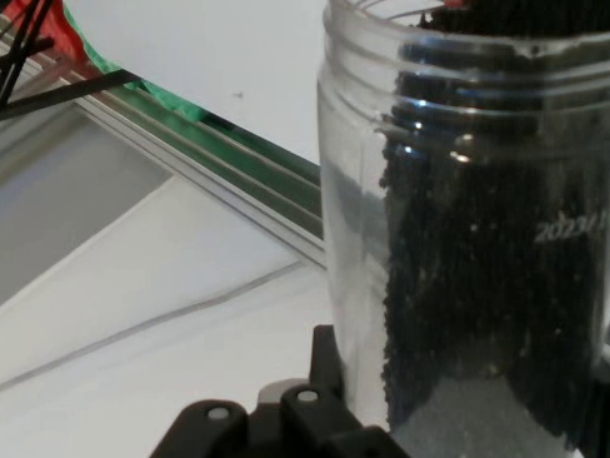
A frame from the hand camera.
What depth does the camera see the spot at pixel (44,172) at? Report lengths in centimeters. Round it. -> 106
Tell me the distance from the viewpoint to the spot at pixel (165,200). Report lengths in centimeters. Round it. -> 93
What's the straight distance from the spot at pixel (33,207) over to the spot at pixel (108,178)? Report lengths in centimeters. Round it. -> 11
